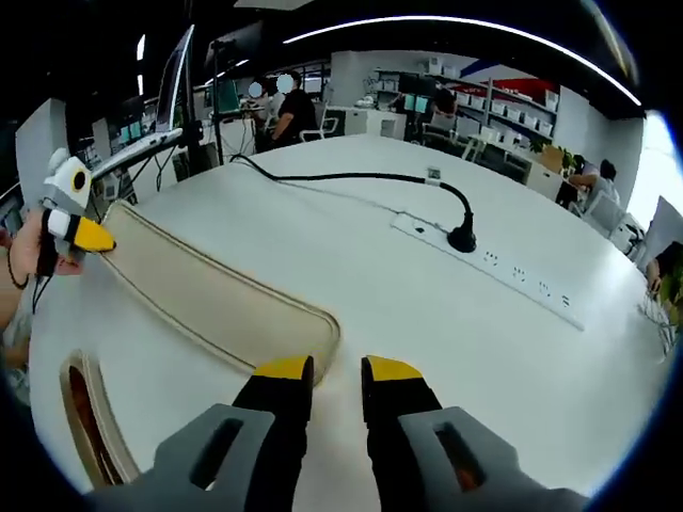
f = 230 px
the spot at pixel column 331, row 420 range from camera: 10.4 cm
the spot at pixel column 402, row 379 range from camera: 8.2 cm
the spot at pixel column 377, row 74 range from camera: 379.3 cm
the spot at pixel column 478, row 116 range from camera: 297.8 cm
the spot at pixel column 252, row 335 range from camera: 12.6 cm
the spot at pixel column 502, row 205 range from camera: 36.1 cm
